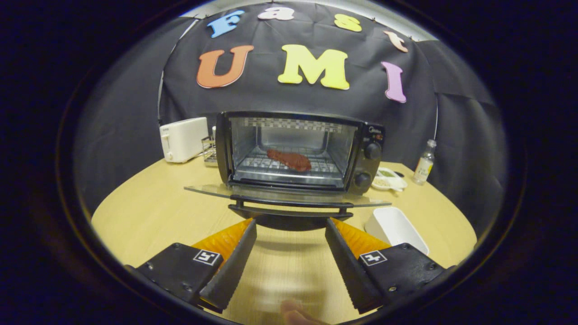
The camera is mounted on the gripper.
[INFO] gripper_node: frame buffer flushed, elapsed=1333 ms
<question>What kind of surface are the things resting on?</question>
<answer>A light wooden table</answer>
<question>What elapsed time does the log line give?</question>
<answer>1333 ms</answer>
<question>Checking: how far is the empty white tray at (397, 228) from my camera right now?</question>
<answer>~0.192 meters.</answer>
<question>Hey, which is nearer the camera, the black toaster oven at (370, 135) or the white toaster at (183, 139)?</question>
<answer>The black toaster oven.</answer>
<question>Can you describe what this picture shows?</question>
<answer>A fisheye view shows a gripper with orange and black fingers in front of an open oven on a table, with colorful letters on a black curtain behind it.</answer>
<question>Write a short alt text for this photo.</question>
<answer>A two-jawed gripper faces an open toaster oven with a piece of reddish-brown food inside.</answer>
